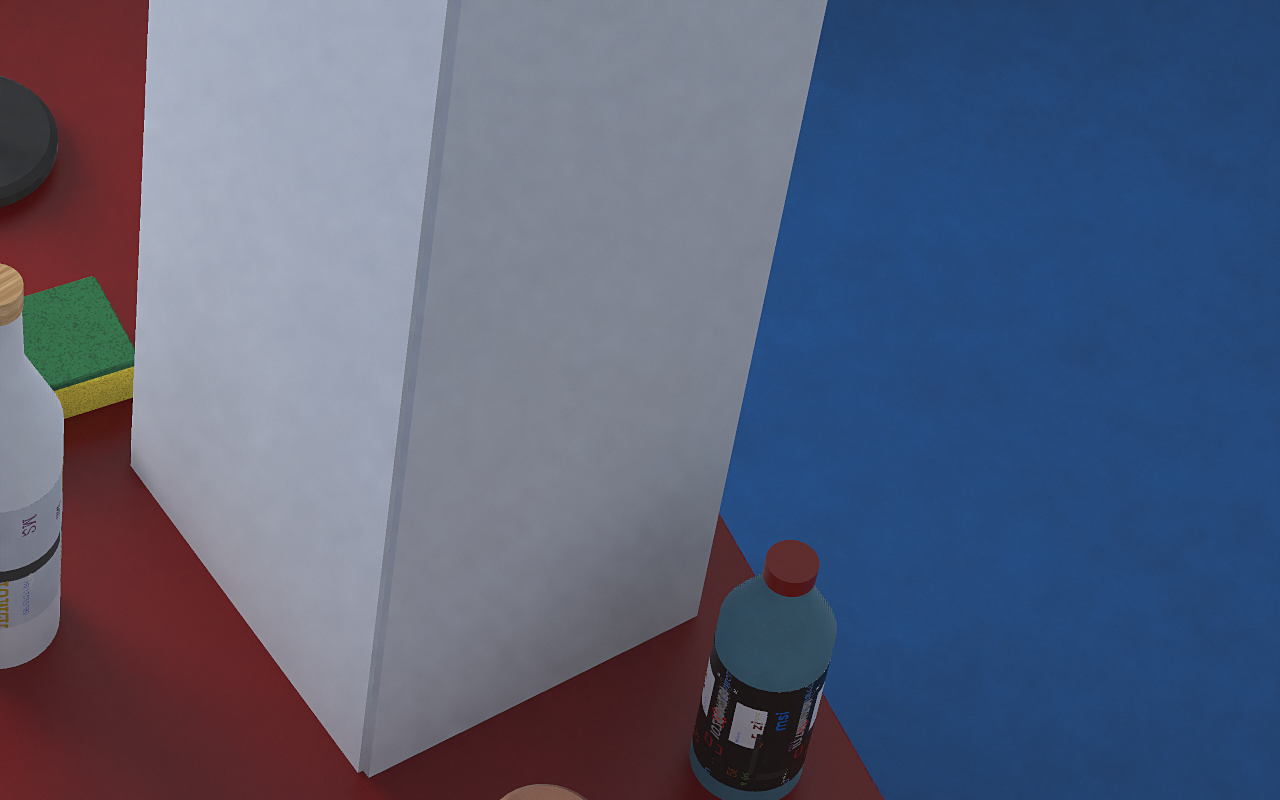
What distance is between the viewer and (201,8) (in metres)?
2.285

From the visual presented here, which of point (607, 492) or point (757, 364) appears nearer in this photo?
point (607, 492)

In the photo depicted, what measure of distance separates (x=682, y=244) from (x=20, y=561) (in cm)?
44.2

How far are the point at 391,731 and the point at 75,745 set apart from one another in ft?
0.602

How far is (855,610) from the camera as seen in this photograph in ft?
12.287

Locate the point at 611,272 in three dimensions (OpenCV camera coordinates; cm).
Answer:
(-1.5, -6.7, 228.6)

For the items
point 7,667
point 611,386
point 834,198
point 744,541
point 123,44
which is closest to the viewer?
point 611,386

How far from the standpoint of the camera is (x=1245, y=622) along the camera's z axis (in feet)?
12.420

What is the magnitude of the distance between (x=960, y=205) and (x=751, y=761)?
63.29 inches

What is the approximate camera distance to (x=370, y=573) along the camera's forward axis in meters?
2.394

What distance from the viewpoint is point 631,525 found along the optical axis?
8.197 ft

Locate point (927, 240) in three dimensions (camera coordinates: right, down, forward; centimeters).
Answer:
(26.4, -14.7, 402.3)

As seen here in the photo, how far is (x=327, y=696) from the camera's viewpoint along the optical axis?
2.523m

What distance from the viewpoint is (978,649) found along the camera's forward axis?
3734 mm

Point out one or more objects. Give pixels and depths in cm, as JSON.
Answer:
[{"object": "bottle", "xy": [764, 679], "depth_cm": 245.0}]

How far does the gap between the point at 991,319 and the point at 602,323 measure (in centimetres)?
168.7

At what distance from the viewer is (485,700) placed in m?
2.546

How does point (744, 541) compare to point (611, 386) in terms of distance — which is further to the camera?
point (744, 541)
